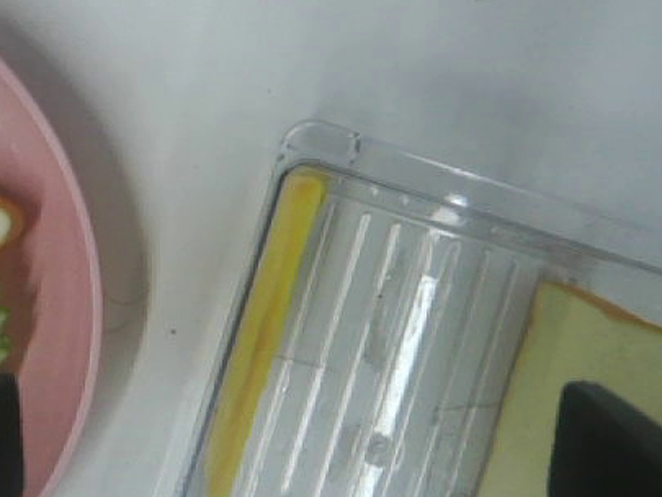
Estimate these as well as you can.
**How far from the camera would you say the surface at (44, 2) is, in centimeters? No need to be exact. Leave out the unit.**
25

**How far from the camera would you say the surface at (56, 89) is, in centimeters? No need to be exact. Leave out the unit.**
25

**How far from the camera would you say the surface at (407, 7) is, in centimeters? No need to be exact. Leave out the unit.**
27

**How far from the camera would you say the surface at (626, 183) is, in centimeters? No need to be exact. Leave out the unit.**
29

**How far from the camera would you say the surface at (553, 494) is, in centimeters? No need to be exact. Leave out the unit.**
13

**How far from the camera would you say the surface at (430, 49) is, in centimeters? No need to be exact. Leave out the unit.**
28

